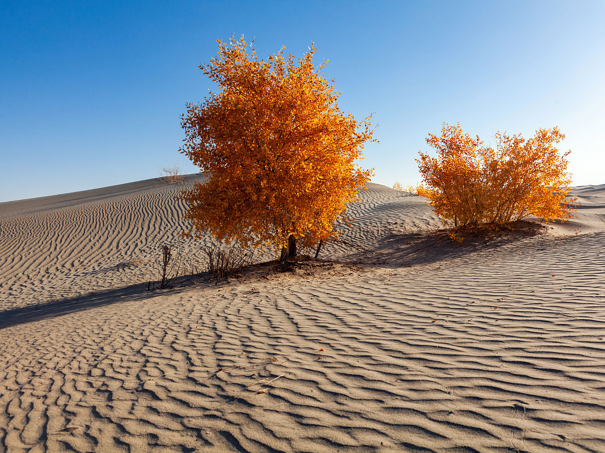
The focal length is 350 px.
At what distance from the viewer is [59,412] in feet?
11.3

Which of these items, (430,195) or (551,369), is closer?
(551,369)

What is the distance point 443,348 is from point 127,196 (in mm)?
24823

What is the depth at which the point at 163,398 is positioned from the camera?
3442 millimetres

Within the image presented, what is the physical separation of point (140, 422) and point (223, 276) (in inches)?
247

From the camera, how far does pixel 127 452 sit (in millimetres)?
2753

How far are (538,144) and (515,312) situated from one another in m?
9.12

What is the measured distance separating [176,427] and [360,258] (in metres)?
9.37

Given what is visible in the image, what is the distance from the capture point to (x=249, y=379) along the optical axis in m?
3.63

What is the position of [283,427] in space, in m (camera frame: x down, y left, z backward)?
(1.60, 0.15, -2.79)

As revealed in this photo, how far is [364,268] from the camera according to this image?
32.9ft

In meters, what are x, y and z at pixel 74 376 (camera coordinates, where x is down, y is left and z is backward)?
(1.79, 2.71, -4.21)

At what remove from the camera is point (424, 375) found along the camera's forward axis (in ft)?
10.8

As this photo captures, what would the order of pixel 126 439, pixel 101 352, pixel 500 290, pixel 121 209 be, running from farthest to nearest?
pixel 121 209
pixel 500 290
pixel 101 352
pixel 126 439

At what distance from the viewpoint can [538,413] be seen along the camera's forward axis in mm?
2531

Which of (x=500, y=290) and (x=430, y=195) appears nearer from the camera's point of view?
(x=500, y=290)

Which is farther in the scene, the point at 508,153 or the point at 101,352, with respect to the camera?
the point at 508,153

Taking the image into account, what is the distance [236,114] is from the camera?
322 inches

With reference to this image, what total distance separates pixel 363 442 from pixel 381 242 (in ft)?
38.2

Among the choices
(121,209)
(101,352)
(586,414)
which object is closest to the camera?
(586,414)

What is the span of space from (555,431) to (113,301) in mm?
8587

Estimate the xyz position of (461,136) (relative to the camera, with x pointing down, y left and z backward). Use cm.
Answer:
(-314, -557, -1213)

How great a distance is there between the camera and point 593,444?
84.7 inches
